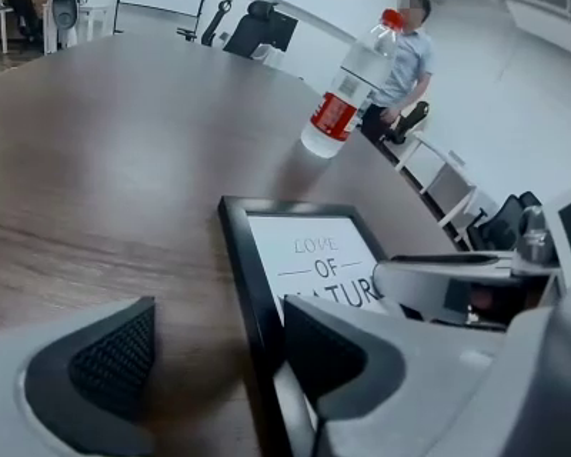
Give me the range from the camera to the spot at pixel (267,234).
Answer:
roughly 0.163 metres
Report the depth value at the spot at pixel (326,192).
Answer:
roughly 0.268 metres
From the camera's viewpoint, is the spot at pixel (276,249) closer in than the spot at pixel (349,90)? Yes or no?
Answer:
yes
How much distance lies between the spot at pixel (62,72) and the spot at pixel (267,234), point to point?
Answer:
roughly 0.399 metres
How much distance separates the camera from the spot at pixel (176,52)?
Answer:
roughly 0.433 metres
Using depth, how far is the spot at pixel (176,52) from the spot at pixel (74,186)?
Answer:
roughly 0.595 metres
